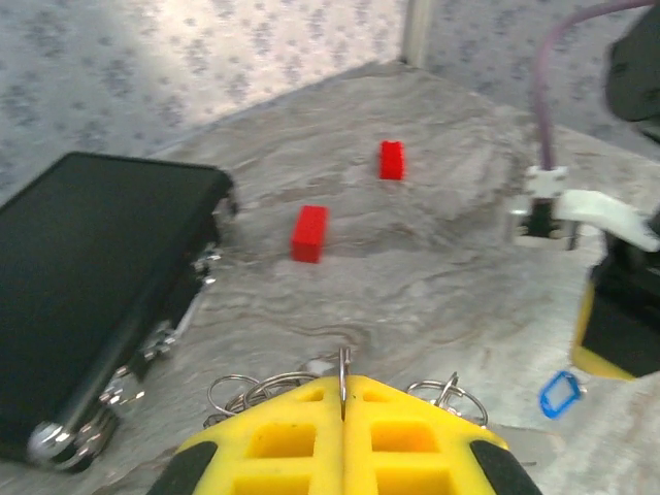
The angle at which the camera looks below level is 45°.
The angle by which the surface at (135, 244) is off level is 1°.
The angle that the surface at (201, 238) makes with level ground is 85°.
